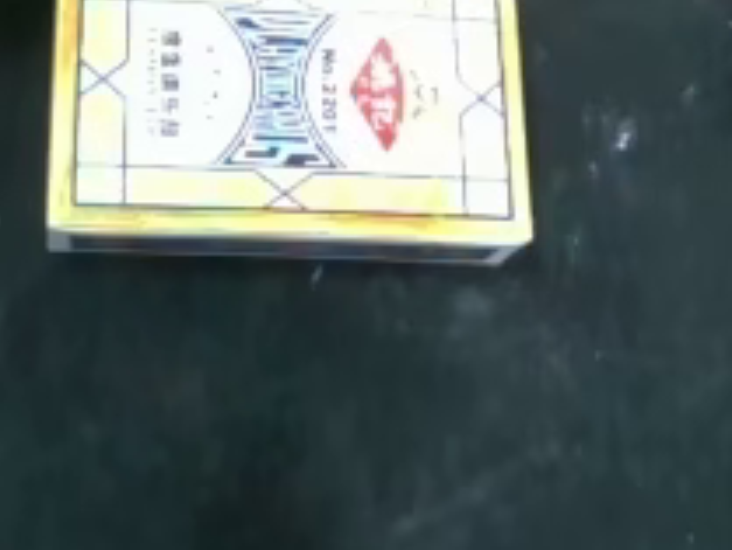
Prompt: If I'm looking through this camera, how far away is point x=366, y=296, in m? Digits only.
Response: 0.237

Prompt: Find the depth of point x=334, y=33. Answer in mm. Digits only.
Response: 230

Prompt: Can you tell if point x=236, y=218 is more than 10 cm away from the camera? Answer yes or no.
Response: Yes

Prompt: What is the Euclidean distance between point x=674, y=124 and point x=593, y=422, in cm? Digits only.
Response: 7.2

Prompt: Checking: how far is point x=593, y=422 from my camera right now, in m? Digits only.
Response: 0.241

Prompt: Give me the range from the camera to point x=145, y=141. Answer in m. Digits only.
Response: 0.217

